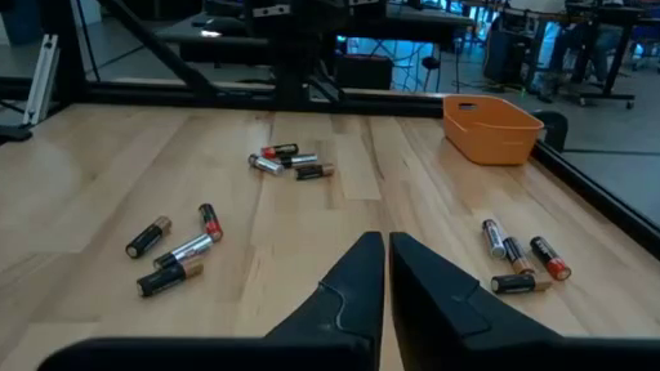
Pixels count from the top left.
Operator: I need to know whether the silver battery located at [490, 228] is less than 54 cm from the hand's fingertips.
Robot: yep
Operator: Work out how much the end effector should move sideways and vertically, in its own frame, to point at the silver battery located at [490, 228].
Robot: right: 13.3 cm and down: 13.2 cm
